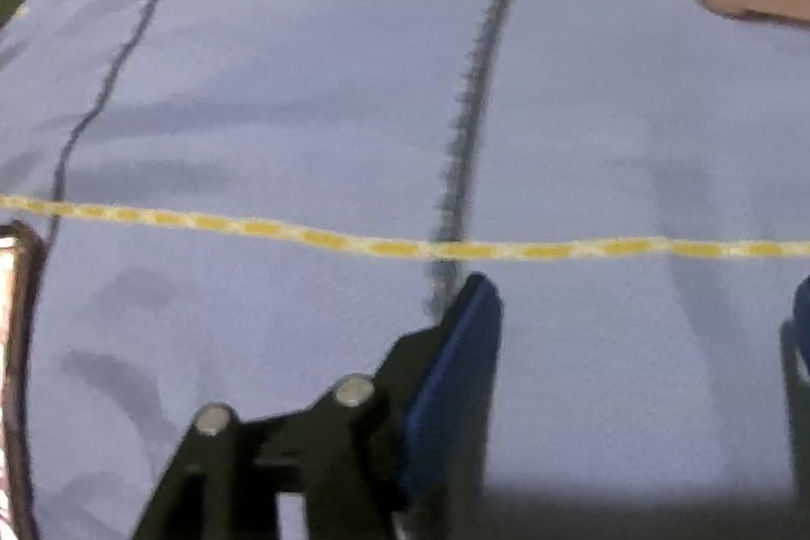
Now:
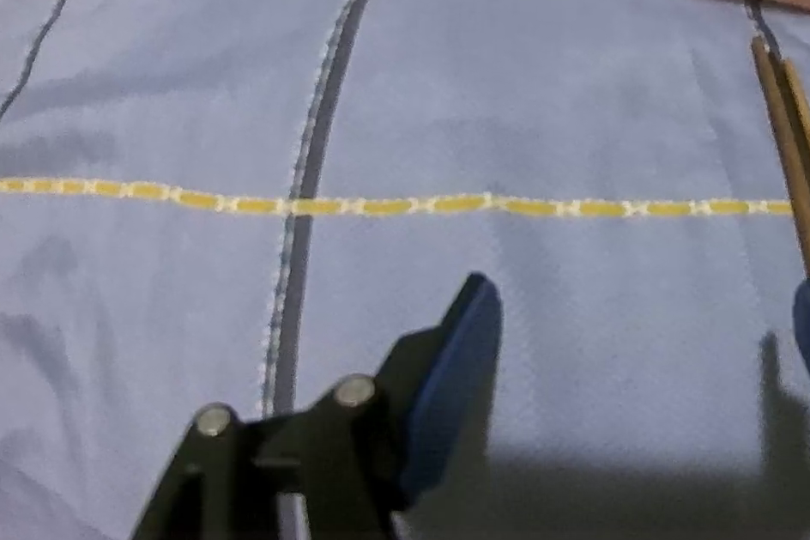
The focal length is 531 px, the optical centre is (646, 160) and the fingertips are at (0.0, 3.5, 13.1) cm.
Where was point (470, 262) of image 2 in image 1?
[638, 308]
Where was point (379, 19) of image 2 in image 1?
[515, 54]
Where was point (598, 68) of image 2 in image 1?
[742, 107]
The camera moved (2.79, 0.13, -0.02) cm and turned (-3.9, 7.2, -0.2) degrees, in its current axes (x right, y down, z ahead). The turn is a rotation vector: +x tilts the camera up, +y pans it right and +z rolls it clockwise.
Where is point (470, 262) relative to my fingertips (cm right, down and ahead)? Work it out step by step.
Match in image 1: (638, 308)
Lens distortion: too large to triangulate
Depth ≈ 13.1 cm
Right of the camera ≈ -4.6 cm
Down from the camera ≈ 2.6 cm
From the fingertips = (right, down, depth) - fingertips = (-4.6, 2.6, 13.1) - (0.0, 3.5, 13.1) = (-4.6, -0.9, 0.0) cm
Would closing now pinch that exact spot? maybe
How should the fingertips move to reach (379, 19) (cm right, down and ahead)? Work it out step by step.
Match in image 1: (515, 54)
Lens distortion: too large to triangulate
Depth ≈ 16.5 cm
Right of the camera ≈ -9.4 cm
Down from the camera ≈ -5.0 cm
From the fingertips = (right, down, depth) - fingertips = (-9.4, -5.0, 16.5) - (0.0, 3.5, 13.1) = (-9.4, -8.5, 3.4) cm
Would closing now pinch that exact spot? no
